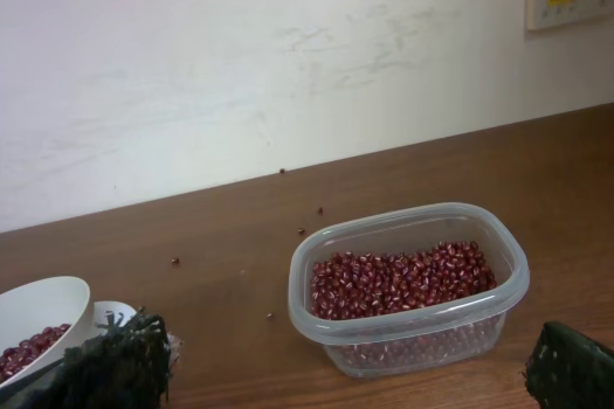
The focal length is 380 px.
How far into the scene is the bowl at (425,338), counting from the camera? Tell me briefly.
That's 24.4 cm.

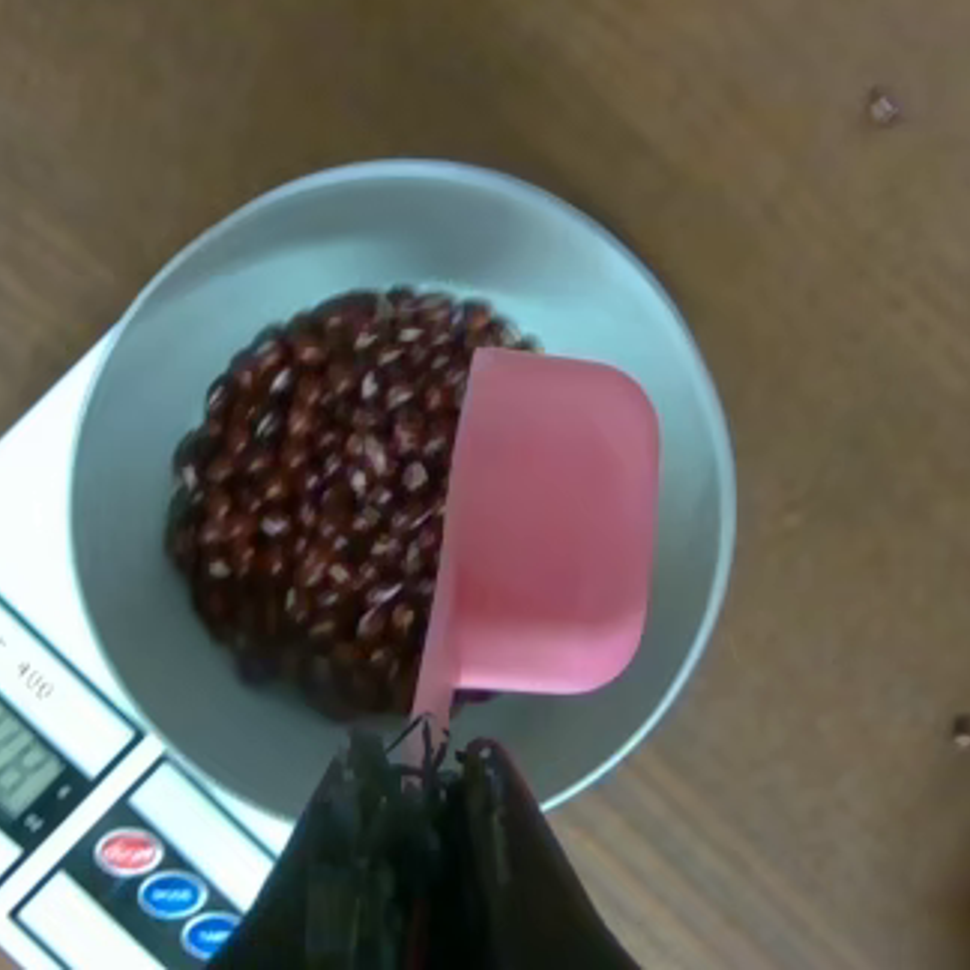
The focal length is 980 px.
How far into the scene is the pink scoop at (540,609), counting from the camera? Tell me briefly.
That's 11.3 cm.

